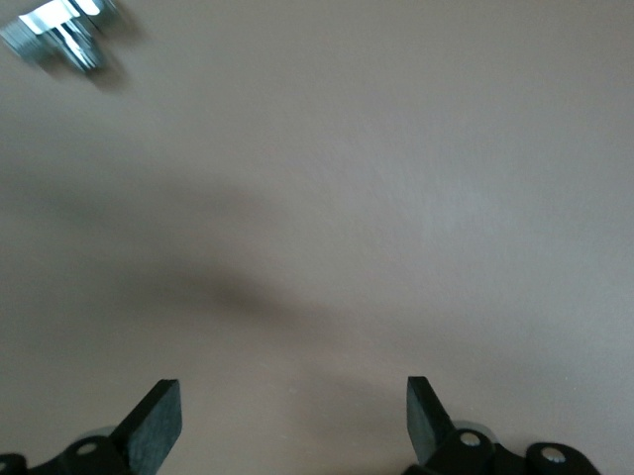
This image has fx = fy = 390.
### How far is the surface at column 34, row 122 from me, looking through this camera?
The surface at column 34, row 122 sits about 22.5 centimeters away.

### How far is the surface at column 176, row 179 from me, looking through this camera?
The surface at column 176, row 179 sits about 24.0 centimeters away.

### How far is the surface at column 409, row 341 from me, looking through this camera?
The surface at column 409, row 341 sits about 27.5 centimeters away.

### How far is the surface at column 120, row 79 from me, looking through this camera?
The surface at column 120, row 79 sits about 22.7 centimeters away.

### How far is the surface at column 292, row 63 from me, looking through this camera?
The surface at column 292, row 63 sits about 23.7 centimeters away.

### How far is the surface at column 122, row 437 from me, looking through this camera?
The surface at column 122, row 437 sits about 11.3 centimeters away.

